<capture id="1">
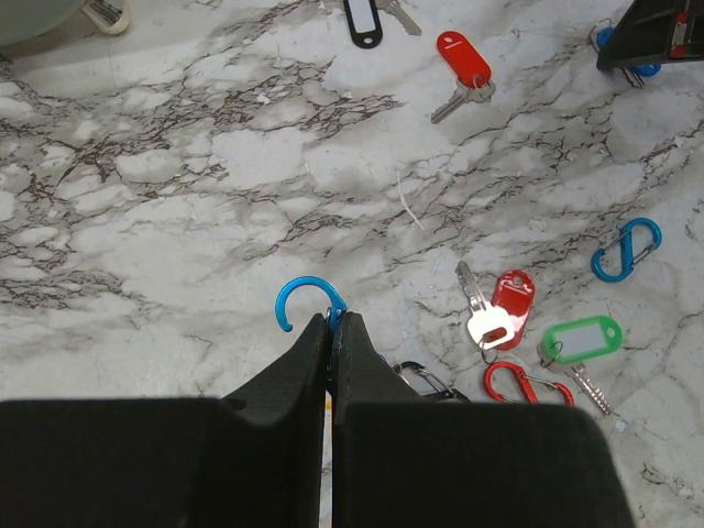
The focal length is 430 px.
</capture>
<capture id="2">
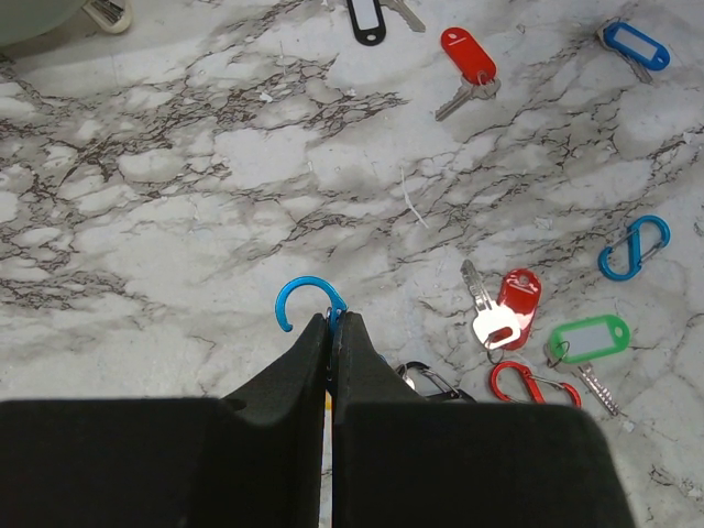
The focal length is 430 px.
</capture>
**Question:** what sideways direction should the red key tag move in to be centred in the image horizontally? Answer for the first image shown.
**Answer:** left

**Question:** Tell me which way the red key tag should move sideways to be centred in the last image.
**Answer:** left

